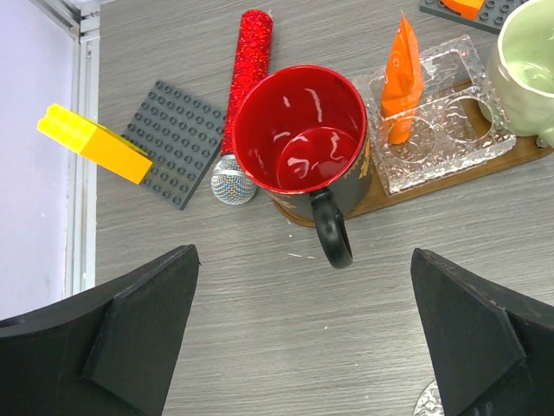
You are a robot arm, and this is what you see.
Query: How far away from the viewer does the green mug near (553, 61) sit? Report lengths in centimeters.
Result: 32.0 centimetres
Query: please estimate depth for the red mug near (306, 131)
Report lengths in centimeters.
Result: 37.9 centimetres
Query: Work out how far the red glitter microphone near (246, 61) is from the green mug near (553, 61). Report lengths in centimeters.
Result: 31.0 centimetres
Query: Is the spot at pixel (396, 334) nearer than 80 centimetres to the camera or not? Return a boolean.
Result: true
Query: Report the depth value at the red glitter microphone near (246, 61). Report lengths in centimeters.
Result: 43.1 centimetres
